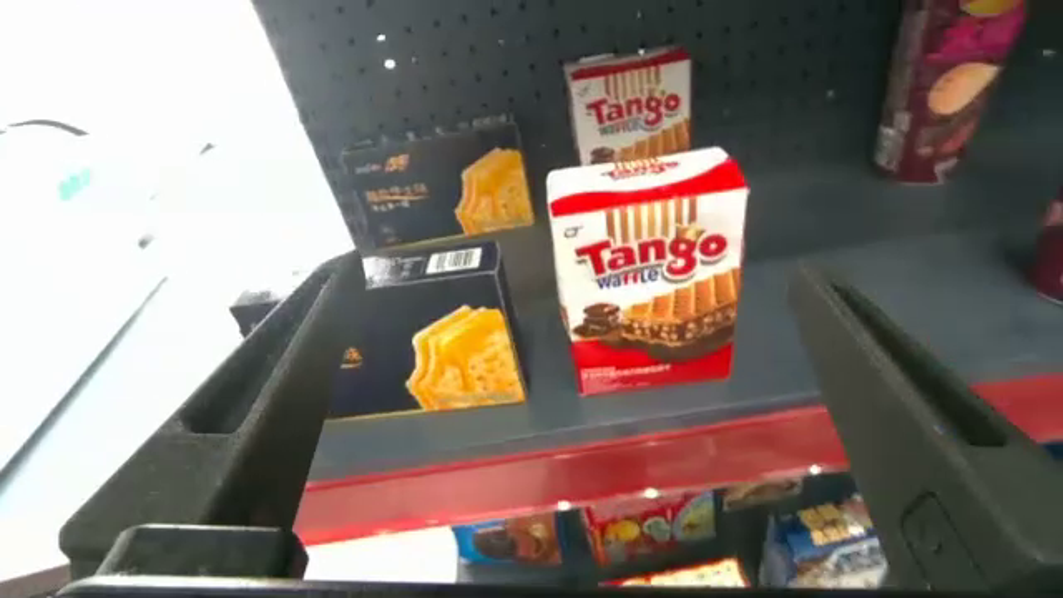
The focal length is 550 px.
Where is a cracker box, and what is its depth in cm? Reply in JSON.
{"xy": [648, 216], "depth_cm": 28.1}
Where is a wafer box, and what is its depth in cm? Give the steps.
Position in the image: (440, 185)
Endpoints: (341, 205), (524, 171)
Size in the image = sqrt((524 - 341)^2 + (205 - 171)^2) = 186 px
Physical size: about 18.1 cm
Distance from the camera = focal length * physical size / size in the image = 550 * 18.1 / 186 = 53.5 cm
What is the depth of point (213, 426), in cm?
8.1
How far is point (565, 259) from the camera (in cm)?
29.5
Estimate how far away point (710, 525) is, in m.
0.652
